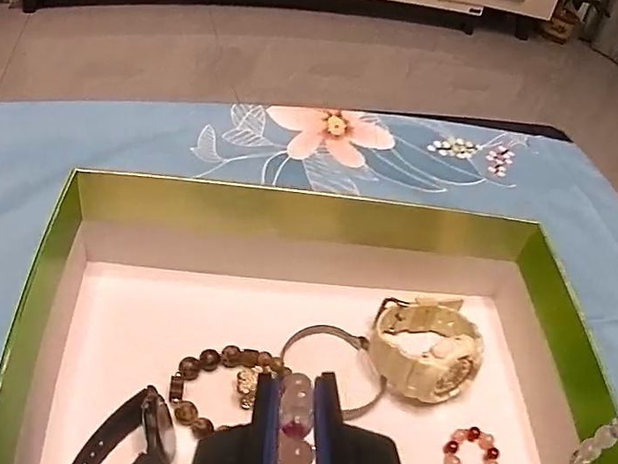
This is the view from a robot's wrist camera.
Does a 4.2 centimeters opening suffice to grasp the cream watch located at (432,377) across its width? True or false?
False
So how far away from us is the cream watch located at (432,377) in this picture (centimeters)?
26.7 centimeters from the camera.
